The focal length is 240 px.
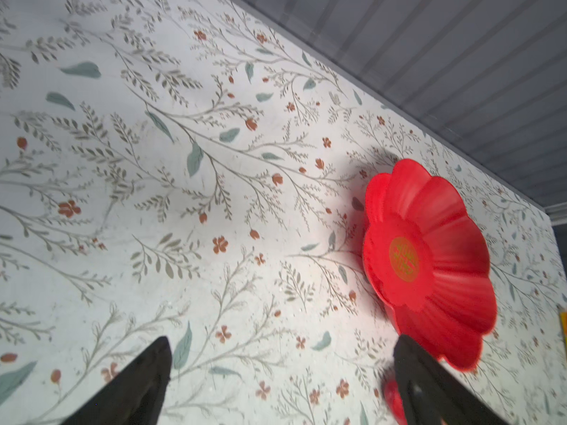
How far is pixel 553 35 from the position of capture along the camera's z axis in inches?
13.81

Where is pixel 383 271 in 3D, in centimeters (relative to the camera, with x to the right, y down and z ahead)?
(13.6, 7.5, 32.7)

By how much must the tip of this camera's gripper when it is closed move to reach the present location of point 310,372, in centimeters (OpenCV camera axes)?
(2.9, 10.6, 15.3)

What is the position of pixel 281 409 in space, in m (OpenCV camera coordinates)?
(-0.002, 0.175, 0.227)

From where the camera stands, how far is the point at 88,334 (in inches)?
7.14

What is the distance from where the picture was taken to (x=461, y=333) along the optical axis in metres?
0.31

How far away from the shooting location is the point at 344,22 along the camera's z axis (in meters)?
0.38

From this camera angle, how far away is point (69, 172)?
0.667ft

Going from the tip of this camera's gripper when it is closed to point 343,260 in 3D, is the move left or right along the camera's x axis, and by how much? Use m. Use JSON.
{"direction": "right", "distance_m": 0.077}

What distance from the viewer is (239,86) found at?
0.31 m

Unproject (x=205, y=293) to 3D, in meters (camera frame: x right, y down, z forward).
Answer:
(-0.074, 0.072, 0.225)

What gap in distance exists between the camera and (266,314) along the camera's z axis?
0.24m

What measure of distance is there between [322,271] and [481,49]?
1.383ft

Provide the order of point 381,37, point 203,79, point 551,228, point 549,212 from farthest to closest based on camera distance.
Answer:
point 549,212
point 551,228
point 381,37
point 203,79

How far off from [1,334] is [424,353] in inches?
10.14

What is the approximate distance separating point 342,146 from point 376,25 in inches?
7.67

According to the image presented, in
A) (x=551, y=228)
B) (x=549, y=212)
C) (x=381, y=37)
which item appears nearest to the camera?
(x=381, y=37)

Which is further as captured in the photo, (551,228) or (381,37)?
(551,228)

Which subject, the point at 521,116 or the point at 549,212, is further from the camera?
the point at 549,212

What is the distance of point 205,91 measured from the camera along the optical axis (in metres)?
0.28

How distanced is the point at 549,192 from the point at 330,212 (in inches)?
28.08

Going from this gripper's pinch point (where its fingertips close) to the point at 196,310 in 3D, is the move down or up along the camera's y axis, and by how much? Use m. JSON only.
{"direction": "down", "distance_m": 0.034}

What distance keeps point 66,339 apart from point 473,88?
0.65 meters

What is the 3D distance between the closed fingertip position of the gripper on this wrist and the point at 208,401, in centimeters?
16.1

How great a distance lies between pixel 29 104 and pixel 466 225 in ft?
1.77

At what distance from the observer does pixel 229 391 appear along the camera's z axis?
0.21 meters
